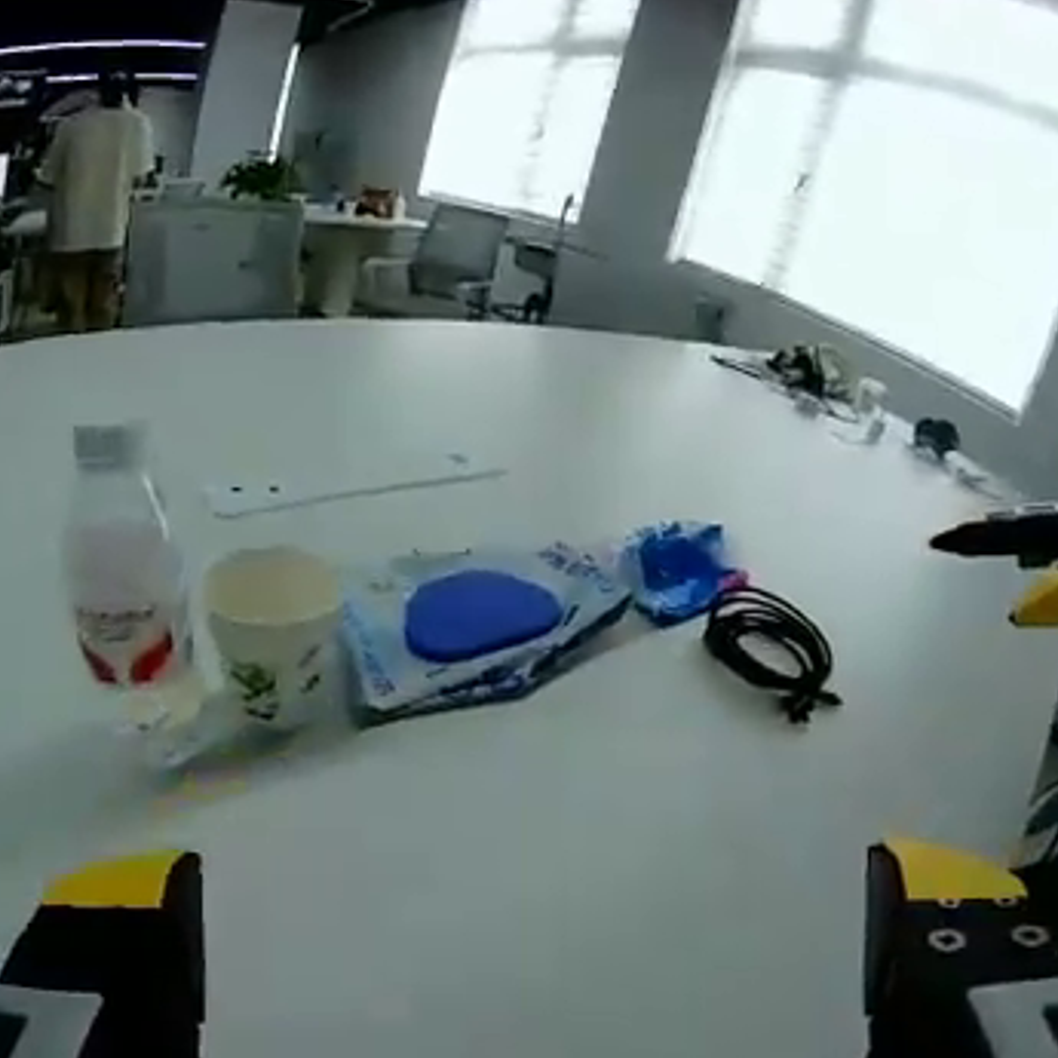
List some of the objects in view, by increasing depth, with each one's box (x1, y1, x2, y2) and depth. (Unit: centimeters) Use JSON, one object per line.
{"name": "clear plastic bottle", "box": [64, 423, 202, 767], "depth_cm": 21.1}
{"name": "paper cup", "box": [202, 546, 340, 730], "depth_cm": 29.8}
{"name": "blue wet wipes pack", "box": [340, 543, 632, 721], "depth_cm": 39.2}
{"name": "black coiled cable", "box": [702, 586, 840, 724], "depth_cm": 49.8}
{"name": "office chair", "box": [123, 196, 304, 328], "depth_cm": 130.2}
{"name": "green potted plant", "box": [221, 156, 301, 199], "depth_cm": 285.3}
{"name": "office chair", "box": [356, 202, 509, 319], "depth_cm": 289.6}

